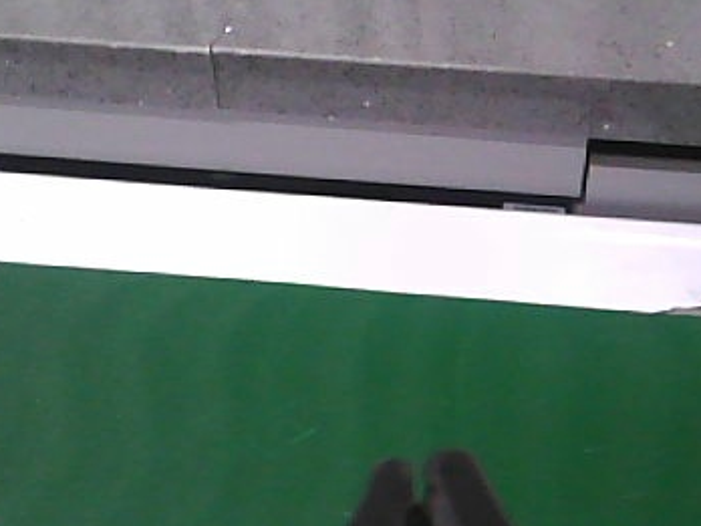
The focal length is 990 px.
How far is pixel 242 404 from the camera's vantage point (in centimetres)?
37.7

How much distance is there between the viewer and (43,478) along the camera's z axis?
1.150ft

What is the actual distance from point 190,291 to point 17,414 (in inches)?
3.50

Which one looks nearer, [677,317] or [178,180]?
[677,317]

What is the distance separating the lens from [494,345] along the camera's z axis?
39.8cm

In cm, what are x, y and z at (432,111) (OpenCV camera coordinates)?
(4.7, -8.7, 57.1)

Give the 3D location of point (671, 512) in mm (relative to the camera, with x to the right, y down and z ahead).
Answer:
(108, 84, 327)

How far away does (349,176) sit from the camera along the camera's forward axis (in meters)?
0.619

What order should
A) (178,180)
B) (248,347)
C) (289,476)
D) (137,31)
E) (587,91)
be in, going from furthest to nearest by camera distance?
(178,180) > (137,31) > (587,91) > (248,347) > (289,476)

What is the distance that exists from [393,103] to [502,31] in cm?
8.4

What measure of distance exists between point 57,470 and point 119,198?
0.948ft

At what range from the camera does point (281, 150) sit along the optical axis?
61.5cm

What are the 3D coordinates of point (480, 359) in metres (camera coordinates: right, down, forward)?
(0.052, 0.038, 0.392)

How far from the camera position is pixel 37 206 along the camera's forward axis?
0.613 meters

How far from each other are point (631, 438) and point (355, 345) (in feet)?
0.374

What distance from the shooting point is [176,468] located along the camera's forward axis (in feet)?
1.156

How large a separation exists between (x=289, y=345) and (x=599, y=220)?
26.6 centimetres

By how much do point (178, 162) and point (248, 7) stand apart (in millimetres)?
106

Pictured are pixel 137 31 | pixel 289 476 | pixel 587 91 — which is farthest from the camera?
pixel 137 31

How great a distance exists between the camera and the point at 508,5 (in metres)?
0.624

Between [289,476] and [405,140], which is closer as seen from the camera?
[289,476]

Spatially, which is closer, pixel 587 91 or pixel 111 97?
pixel 587 91

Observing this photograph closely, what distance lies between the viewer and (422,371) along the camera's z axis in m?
0.388
